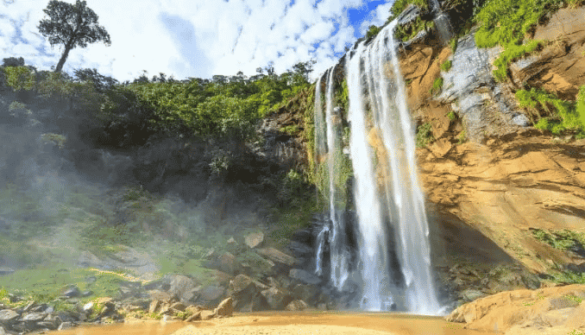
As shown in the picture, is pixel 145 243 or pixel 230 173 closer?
pixel 145 243

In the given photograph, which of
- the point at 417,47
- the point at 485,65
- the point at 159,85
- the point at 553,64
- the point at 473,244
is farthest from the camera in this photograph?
the point at 159,85

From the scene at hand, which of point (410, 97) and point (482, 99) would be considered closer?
point (482, 99)

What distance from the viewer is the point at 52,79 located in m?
19.4

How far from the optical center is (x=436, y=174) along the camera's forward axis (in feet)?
45.3

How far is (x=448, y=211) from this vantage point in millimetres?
14880

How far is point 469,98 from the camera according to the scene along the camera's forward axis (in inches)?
461

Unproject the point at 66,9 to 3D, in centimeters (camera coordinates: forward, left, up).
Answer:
(2670, 2053, 1427)

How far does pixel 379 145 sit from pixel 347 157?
2.61 meters

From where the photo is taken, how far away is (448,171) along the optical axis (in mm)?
13294

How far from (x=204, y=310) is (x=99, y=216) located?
11.1 m

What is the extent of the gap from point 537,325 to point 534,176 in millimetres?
6701

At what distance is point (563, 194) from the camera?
10561 mm

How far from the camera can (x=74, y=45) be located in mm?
27263

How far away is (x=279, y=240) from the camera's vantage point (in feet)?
55.5

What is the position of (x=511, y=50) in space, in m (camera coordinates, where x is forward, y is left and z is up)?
(10.22, -7.45, 3.99)

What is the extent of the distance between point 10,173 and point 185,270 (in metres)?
13.1

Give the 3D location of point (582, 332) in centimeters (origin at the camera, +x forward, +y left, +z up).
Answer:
(517, -497, -283)

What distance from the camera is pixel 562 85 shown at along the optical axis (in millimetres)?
9397

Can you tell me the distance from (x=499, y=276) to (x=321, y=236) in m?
9.57

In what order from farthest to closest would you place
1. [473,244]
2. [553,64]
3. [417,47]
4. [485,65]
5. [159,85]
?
1. [159,85]
2. [473,244]
3. [417,47]
4. [485,65]
5. [553,64]

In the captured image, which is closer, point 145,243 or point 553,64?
point 553,64

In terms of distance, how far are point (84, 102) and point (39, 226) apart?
8.99 metres
